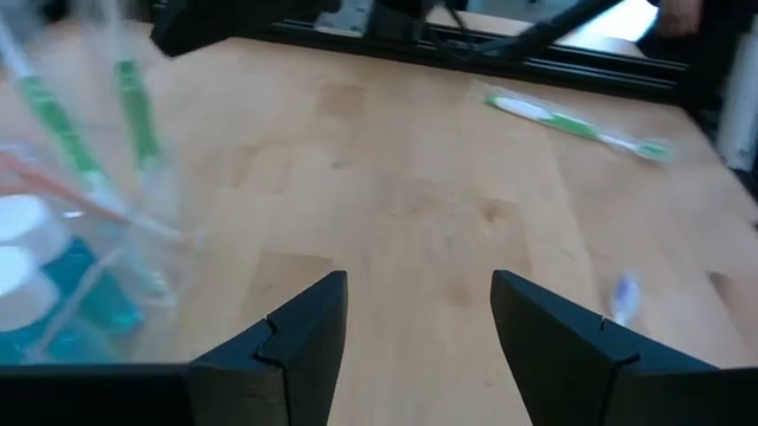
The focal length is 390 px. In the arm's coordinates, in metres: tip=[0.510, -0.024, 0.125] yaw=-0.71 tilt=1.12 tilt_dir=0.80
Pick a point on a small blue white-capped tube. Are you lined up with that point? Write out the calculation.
Small blue white-capped tube: pixel (624, 302)
Where the gripper would land if lowered vertically: (373, 417)
Gap right in the picture ≈ 0.171 m
Gap up in the picture ≈ 0.077 m
Picture right, in the arm's axes = (cos(yaw), sin(yaw)) = (cos(-0.71), sin(-0.71)) = (0.758, -0.652)
Picture up, in the arm's axes = (-sin(yaw), cos(yaw)) = (0.652, 0.758)
Move = gap right × picture right + gap up × picture up = 0.171 × (0.758, -0.652) + 0.077 × (0.652, 0.758) = (0.180, -0.053) m
New position = tip + move = (0.510, -0.024) + (0.180, -0.053) = (0.690, -0.077) m
Length of the move = √(0.180² + (-0.053)²) = 0.188 m
Lined up (within 0.02 m)? 0.188 ≥ 0.02, so no
